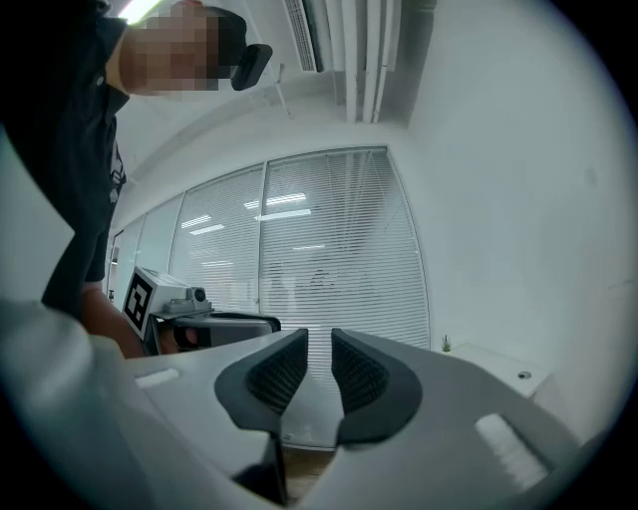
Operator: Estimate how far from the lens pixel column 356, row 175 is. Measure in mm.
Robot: approximately 1122 mm
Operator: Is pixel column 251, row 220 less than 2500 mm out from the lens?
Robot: yes
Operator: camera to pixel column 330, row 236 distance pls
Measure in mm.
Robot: approximately 1030 mm
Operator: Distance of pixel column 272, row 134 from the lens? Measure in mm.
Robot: approximately 1392 mm
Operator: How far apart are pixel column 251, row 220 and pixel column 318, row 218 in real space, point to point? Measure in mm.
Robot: approximately 554 mm
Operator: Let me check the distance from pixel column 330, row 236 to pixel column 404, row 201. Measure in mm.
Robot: approximately 619 mm
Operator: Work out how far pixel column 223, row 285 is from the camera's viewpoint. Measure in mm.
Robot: approximately 1058 mm
